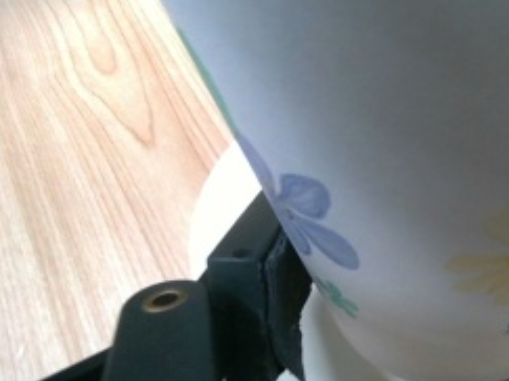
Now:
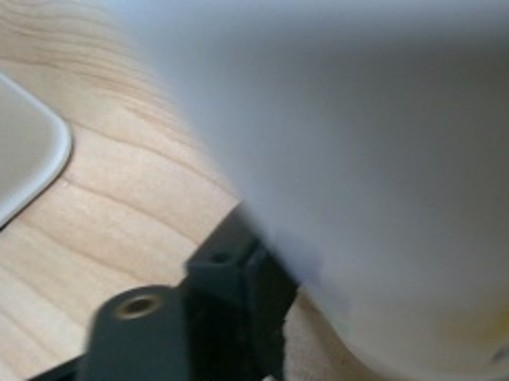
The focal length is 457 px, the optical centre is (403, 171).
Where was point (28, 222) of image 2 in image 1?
out of view
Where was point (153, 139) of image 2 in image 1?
out of view
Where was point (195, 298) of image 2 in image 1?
on the gripper
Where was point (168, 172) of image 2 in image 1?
out of view
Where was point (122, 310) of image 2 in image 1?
on the gripper
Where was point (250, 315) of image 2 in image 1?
on the gripper
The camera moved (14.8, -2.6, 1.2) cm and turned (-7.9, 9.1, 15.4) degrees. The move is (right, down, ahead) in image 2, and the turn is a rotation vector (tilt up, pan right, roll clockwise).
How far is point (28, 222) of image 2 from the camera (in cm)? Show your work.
Match in image 1: out of view, so can't triangulate
Depth: about 11.8 cm
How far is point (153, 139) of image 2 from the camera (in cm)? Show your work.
Match in image 1: out of view, so can't triangulate
Depth: about 12.8 cm
